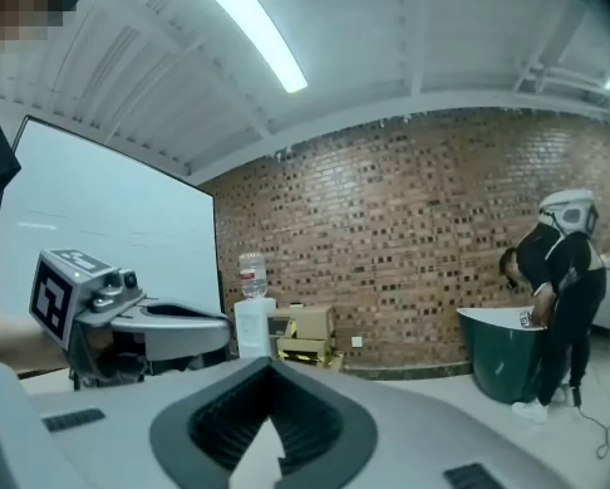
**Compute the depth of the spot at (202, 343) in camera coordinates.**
Somewhere near 13.3 centimeters.

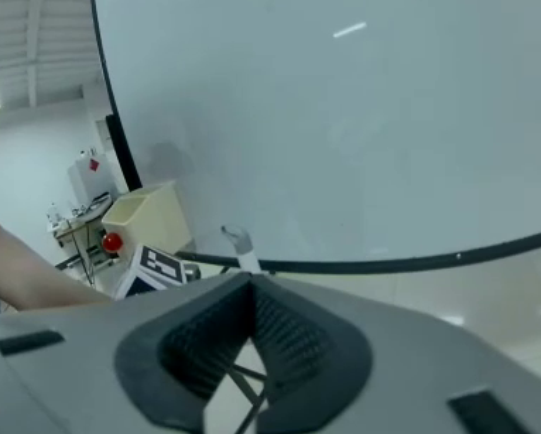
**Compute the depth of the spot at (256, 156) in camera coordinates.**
Somewhere near 24.2 centimeters.

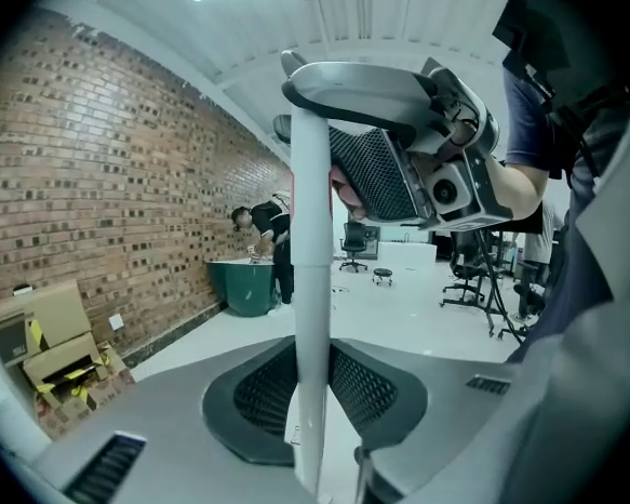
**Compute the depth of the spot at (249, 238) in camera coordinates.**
Somewhere near 219.1 centimeters.

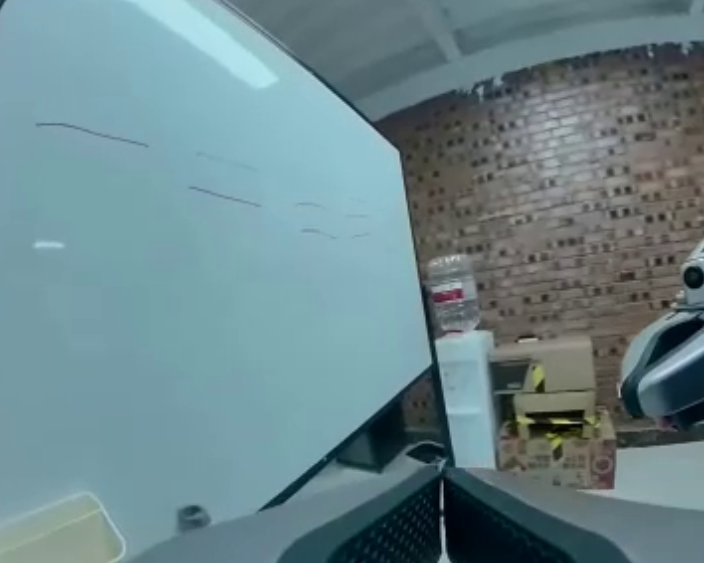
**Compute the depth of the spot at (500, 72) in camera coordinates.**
Somewhere near 154.1 centimeters.

